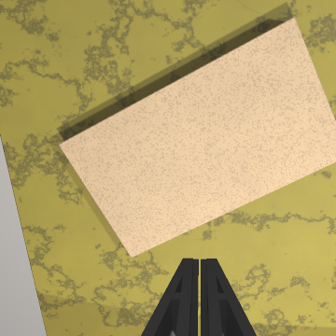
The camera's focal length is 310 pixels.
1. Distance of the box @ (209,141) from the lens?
29 cm.
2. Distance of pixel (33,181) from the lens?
35 cm.
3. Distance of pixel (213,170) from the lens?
30 cm.
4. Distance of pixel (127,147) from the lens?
30 cm.
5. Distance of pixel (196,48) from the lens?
29 cm.
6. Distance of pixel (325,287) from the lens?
34 cm.
